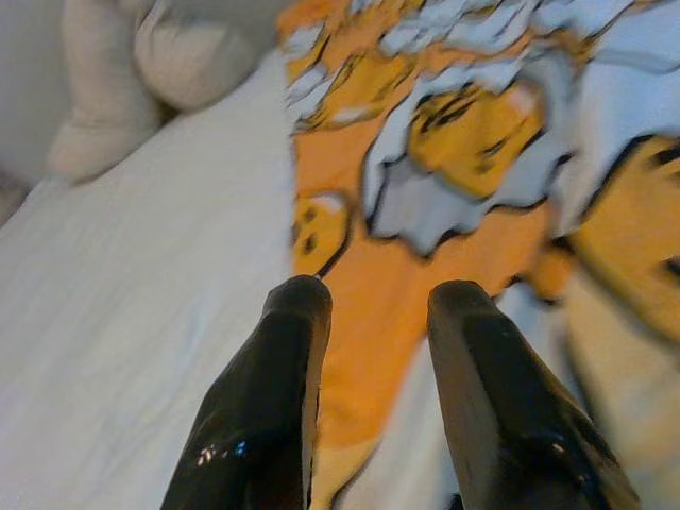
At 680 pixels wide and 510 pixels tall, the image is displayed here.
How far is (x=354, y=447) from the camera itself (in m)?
0.169

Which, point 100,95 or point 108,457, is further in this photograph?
point 100,95

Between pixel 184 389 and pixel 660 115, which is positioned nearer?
pixel 660 115

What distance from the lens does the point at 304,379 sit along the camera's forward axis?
6.5 cm

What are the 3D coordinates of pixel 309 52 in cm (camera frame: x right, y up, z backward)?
(-5.4, 32.3, -68.0)

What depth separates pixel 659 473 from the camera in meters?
0.111

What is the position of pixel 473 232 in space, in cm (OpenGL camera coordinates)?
(6.3, 1.2, -21.1)

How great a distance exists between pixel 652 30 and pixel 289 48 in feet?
2.121

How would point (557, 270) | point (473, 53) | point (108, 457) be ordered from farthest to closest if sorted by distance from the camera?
point (473, 53) → point (108, 457) → point (557, 270)

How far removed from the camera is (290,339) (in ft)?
0.232

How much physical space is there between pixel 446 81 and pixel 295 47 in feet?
1.683

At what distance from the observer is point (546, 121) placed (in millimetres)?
239

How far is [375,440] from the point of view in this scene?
0.166m

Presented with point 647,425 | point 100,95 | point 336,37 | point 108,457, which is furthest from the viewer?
point 100,95

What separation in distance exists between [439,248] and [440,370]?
128mm

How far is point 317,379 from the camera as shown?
81 mm

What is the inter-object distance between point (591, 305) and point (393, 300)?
3.39 inches

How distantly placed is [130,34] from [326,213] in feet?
2.510

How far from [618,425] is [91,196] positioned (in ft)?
2.590

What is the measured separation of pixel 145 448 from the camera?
23.3 cm

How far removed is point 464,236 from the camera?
0.212m

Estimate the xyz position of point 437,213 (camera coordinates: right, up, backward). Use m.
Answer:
(0.051, 0.024, -0.235)
